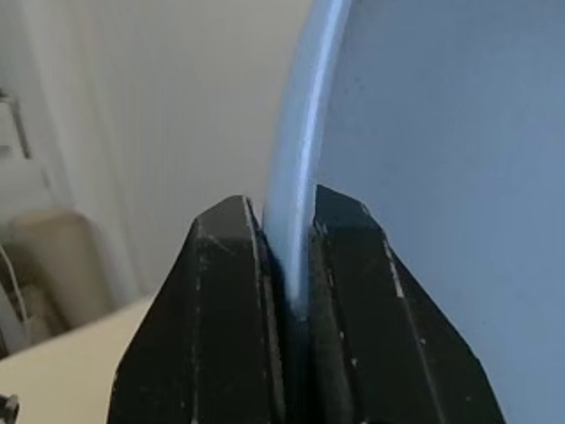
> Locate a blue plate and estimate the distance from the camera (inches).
<530, 194>, 6 in
